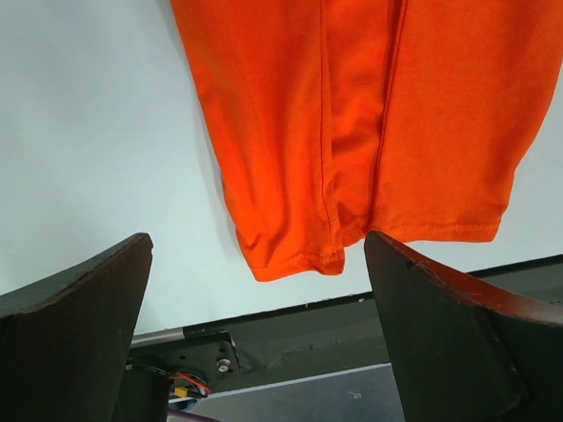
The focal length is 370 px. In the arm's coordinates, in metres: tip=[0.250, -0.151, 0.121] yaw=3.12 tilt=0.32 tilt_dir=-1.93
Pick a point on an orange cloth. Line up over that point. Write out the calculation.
Orange cloth: pixel (375, 97)
Where the gripper would land: (240, 135)
Gap right in the picture ≈ 0.086 m
Gap up in the picture ≈ 0.020 m
Picture right, in the arm's axes = (cos(yaw), sin(yaw)) = (cos(3.12), sin(3.12)) = (-1.000, 0.022)
Picture up, in the arm's axes = (-sin(yaw), cos(yaw)) = (-0.022, -1.000)
Move = gap right * picture right + gap up * picture up = 0.086 * (-1.000, 0.022) + 0.020 * (-0.022, -1.000) = (-0.086, -0.018) m
Target = tip + move = (0.250, -0.151) + (-0.086, -0.018) = (0.164, -0.169) m
Distance to move = sqrt((-0.086)^2 + (-0.018)^2) = 0.088 m
Already lined up (within 0.02 m)? 0.088 >= 0.02, so no
